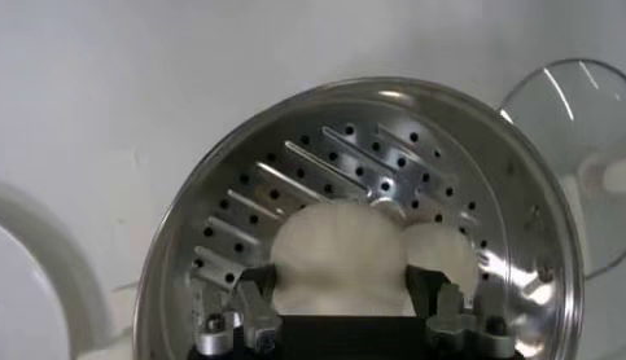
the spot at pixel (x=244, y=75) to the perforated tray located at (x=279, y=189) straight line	19 cm
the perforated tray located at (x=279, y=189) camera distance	31 cm
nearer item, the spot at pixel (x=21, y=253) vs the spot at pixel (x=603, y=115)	the spot at pixel (x=21, y=253)
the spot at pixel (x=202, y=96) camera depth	44 cm
